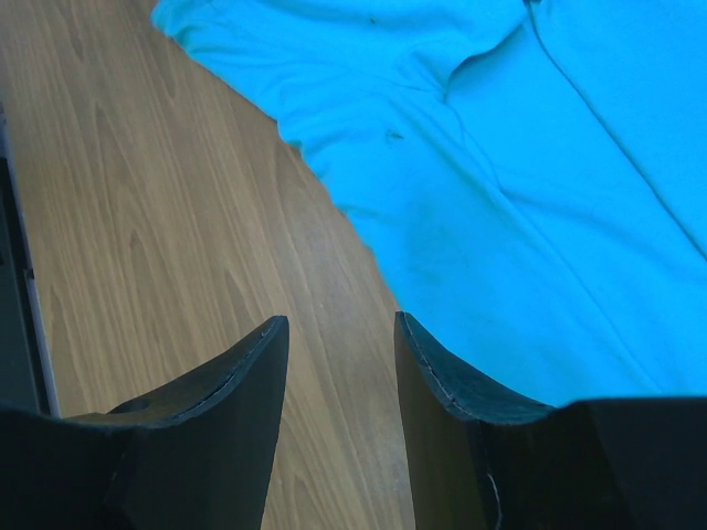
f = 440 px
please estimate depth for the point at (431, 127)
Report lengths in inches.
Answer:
10.1in.
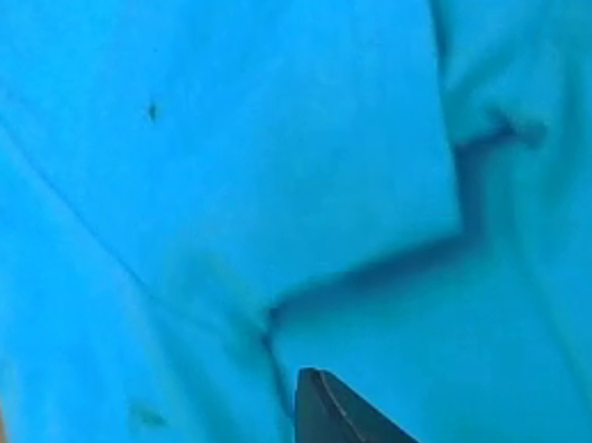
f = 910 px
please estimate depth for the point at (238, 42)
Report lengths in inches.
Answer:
9.0in.
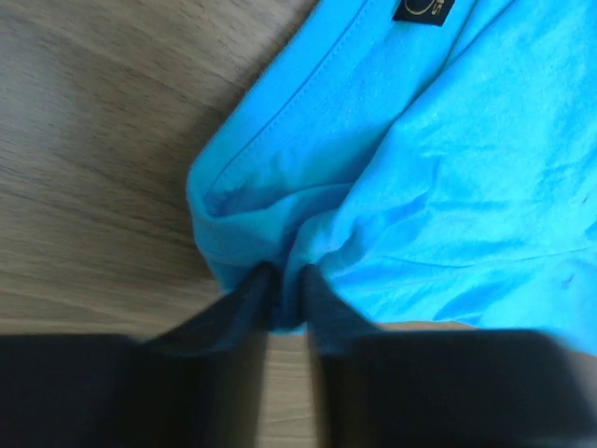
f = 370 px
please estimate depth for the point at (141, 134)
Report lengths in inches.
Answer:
4.2in.
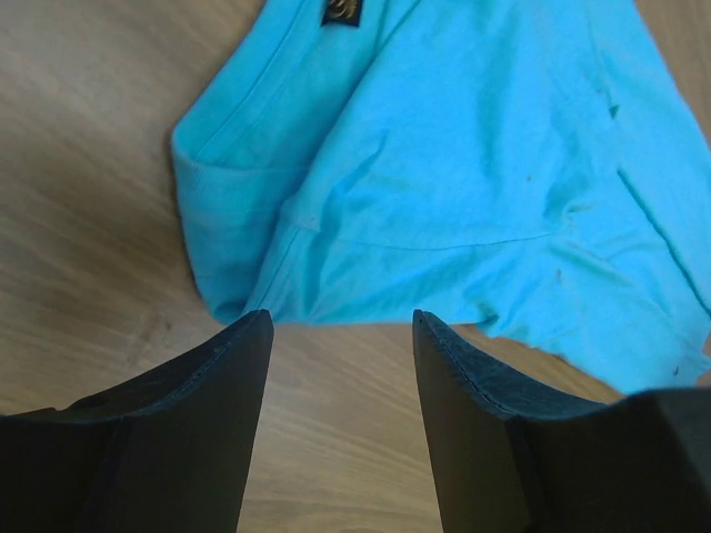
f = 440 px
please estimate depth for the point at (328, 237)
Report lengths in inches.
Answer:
7.7in.
